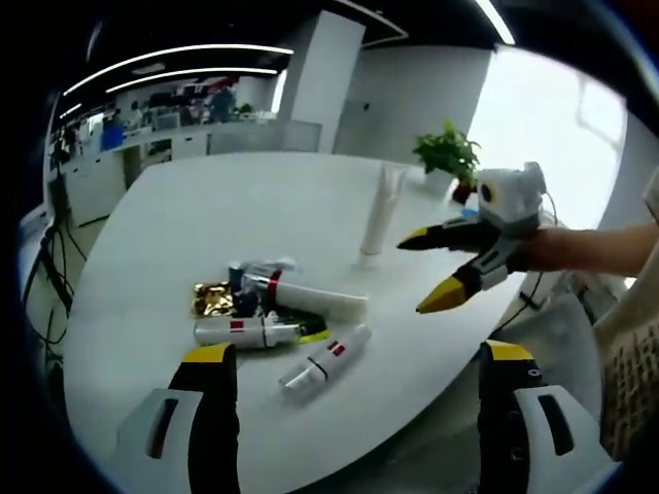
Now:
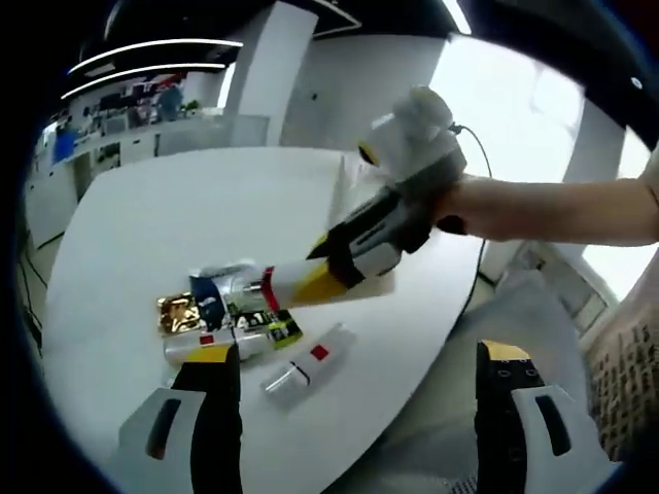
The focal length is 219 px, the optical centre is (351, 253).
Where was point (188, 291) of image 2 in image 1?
[226, 281]
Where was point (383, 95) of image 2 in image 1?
[433, 107]
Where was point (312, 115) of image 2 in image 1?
[364, 125]
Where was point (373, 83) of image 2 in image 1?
[423, 95]
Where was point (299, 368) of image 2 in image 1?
[318, 365]
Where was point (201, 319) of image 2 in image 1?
[233, 307]
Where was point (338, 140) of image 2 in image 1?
[389, 151]
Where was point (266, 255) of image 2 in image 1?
[305, 255]
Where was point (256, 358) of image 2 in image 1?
[283, 347]
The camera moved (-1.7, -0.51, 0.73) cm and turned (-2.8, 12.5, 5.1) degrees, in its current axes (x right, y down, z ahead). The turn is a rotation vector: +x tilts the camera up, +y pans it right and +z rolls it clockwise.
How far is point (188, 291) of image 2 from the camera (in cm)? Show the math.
Match in image 1: (226, 281)
Lens distortion: too large to triangulate
Estimated depth ≈ 23.2 cm
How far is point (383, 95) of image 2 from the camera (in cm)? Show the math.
Match in image 1: (433, 107)
Lens distortion: too large to triangulate
Estimated depth ≈ 216.7 cm
